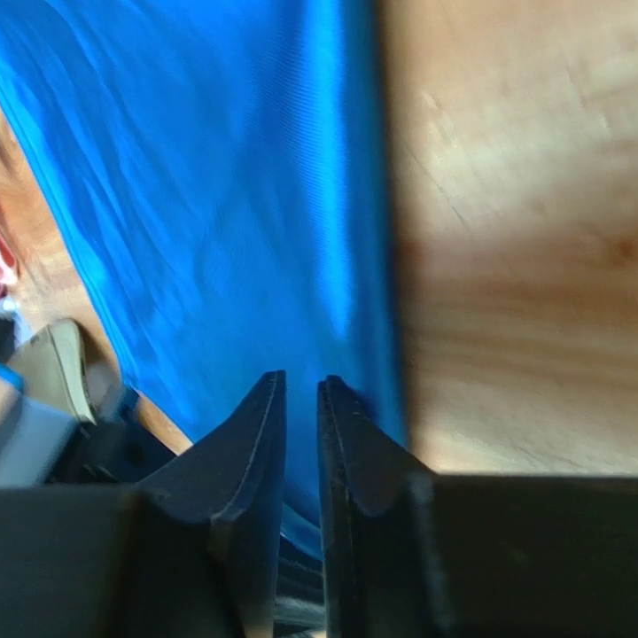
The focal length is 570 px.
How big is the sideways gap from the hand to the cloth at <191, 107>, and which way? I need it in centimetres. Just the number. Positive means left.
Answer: 2.8
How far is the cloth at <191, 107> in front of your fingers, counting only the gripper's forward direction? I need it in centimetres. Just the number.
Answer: 5.5
